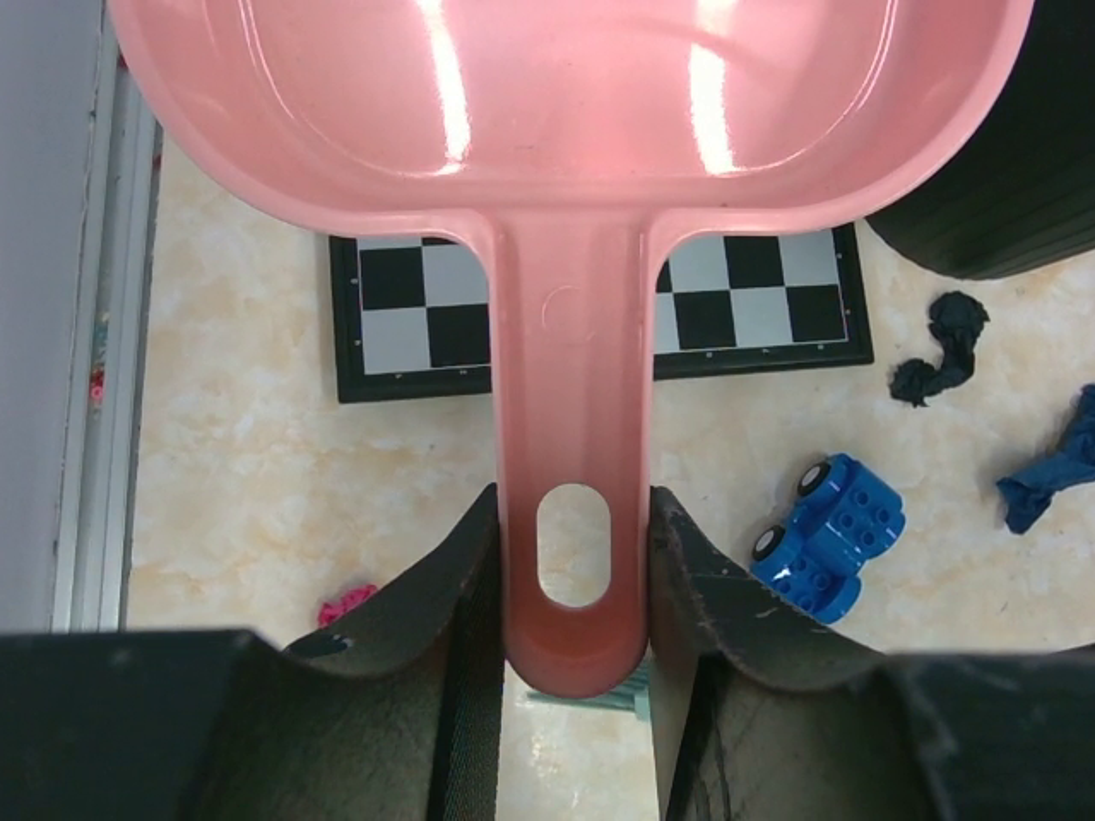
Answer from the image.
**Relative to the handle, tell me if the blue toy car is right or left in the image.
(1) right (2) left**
1

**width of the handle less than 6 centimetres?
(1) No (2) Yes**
2

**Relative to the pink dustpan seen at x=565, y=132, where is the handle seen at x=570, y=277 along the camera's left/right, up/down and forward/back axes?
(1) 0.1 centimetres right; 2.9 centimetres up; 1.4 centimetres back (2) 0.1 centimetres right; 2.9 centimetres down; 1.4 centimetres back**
2

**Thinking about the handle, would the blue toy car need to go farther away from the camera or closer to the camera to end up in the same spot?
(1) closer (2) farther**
1

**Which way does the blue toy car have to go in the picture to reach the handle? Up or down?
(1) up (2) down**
1

